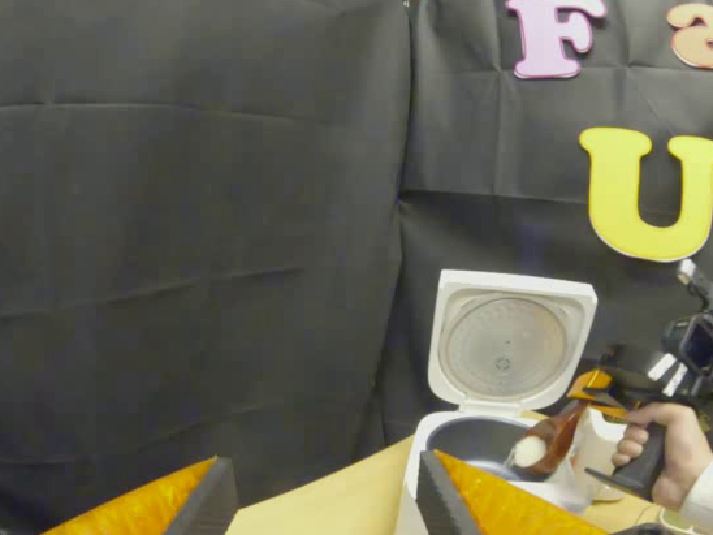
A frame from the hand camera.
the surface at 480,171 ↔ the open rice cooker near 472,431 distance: 31.3 in
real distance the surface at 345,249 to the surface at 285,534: 31.6 in
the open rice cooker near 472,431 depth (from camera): 25.6 in
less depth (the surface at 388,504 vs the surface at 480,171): The surface at 388,504
